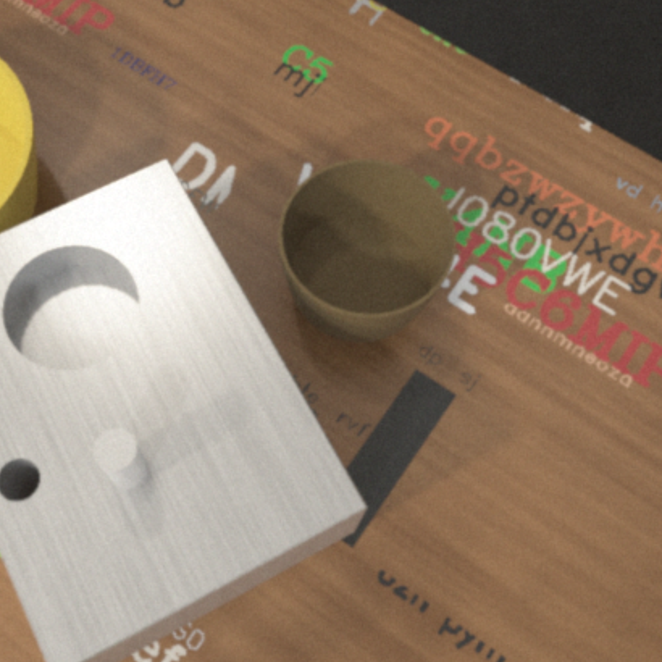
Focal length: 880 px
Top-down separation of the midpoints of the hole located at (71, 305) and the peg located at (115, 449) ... 0.05 meters
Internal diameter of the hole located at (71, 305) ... 0.04 meters
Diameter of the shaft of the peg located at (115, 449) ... 0.01 meters
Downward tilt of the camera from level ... 68°
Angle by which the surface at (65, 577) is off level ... 0°
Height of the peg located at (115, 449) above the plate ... 0.02 meters
